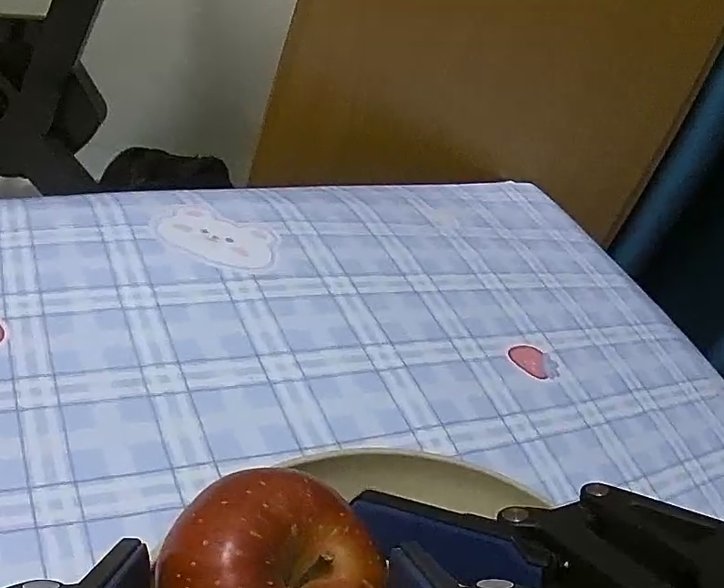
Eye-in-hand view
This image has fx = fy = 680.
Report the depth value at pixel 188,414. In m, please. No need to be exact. 0.25 meters
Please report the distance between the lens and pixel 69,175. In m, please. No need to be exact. 0.91 meters
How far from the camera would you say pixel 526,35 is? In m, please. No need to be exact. 0.50 meters
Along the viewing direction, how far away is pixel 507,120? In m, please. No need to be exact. 0.55 meters
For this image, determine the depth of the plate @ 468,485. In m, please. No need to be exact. 0.24 meters
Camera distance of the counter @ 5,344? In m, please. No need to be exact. 0.24 meters
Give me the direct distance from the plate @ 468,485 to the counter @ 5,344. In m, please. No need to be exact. 0.19 meters
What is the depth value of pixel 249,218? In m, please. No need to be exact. 0.37 meters
